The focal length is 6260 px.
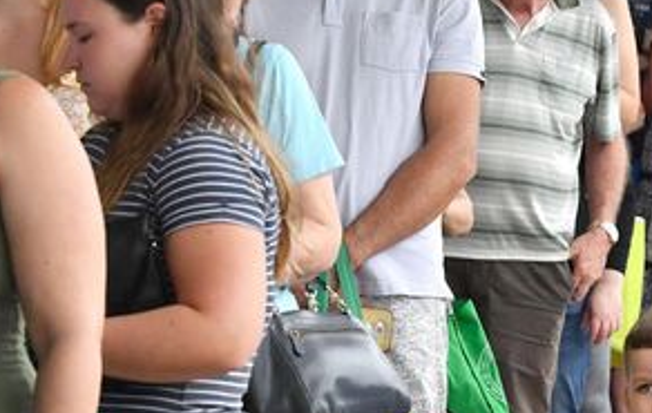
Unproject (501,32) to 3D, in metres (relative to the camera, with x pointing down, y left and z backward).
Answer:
(-0.41, -0.41, -14.73)

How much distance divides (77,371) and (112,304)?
3.56ft

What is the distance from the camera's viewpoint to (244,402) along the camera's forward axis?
31.9ft

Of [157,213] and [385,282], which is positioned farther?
[385,282]

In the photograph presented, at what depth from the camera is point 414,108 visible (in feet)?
40.8

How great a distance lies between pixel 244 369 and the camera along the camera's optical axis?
29.2 ft

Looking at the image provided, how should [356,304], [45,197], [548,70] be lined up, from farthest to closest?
[548,70], [356,304], [45,197]

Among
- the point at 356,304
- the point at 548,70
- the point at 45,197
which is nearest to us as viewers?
the point at 45,197

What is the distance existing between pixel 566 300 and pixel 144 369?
637 cm

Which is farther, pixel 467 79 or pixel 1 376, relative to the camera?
pixel 467 79

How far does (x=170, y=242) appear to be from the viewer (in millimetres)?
8694

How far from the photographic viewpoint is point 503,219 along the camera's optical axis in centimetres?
1453

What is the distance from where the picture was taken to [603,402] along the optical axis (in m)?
16.4

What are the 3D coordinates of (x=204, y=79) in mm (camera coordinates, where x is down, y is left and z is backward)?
(-180, 172, -8865)

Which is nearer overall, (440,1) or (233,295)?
(233,295)

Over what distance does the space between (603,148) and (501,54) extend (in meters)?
0.80

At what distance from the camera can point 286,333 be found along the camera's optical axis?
982 centimetres

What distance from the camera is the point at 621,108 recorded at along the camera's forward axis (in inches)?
620

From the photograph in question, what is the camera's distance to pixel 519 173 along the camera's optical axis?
573 inches

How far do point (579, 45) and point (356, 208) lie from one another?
2.55 meters

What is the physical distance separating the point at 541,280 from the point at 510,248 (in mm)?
126

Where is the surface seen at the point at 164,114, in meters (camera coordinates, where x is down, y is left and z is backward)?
(-0.13, 0.23, -8.82)

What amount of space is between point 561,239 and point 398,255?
7.70 feet
